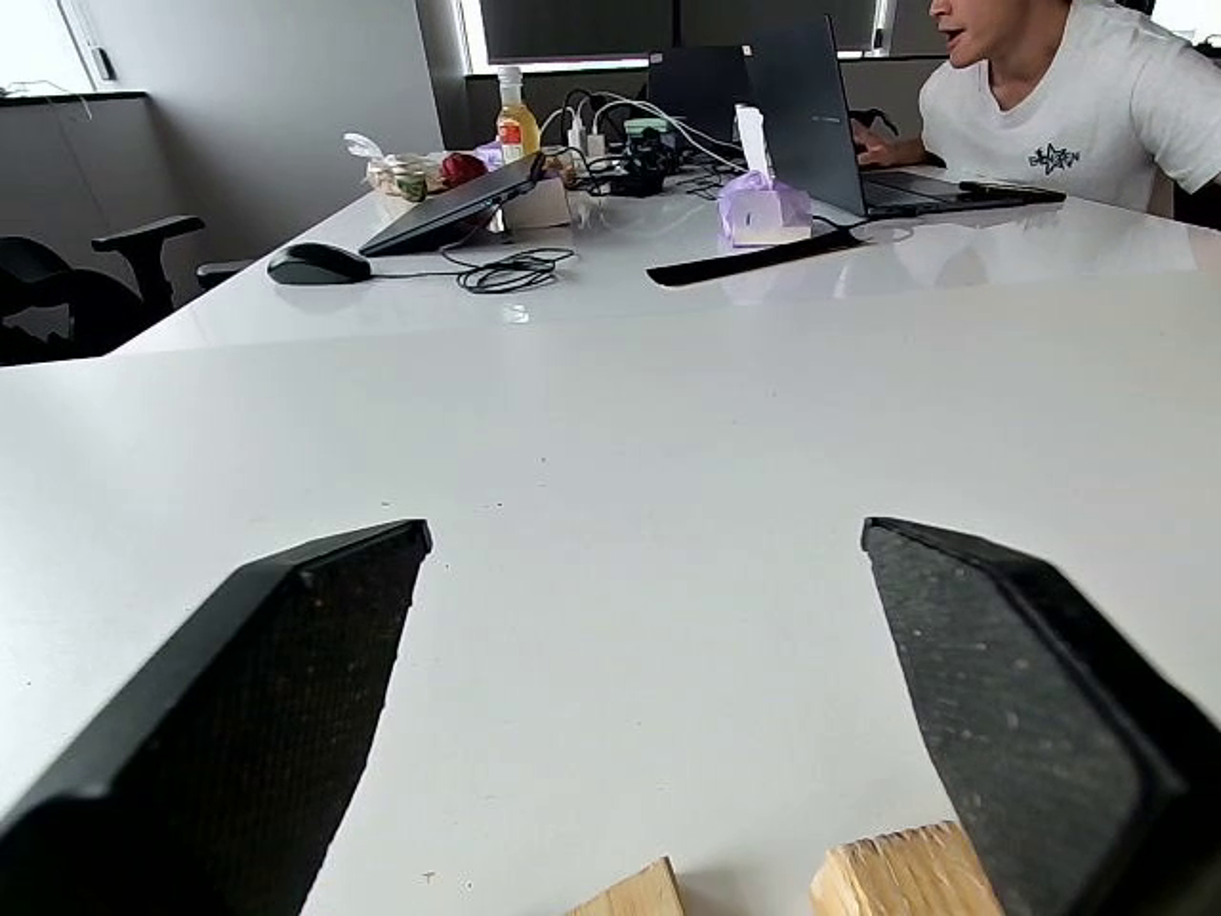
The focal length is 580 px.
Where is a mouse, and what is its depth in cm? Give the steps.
Position in the image: (308, 262)
Edges: (269, 264), (369, 264)
Apparent size = 369 - 269 = 100 px
True size ≈ 10.4 cm
Distance from the camera = focal length × true size / apparent size = 580 × 10.4 / 100 = 60.3 cm
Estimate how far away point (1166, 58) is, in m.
0.744
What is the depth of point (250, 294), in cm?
60.2
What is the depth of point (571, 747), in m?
0.181
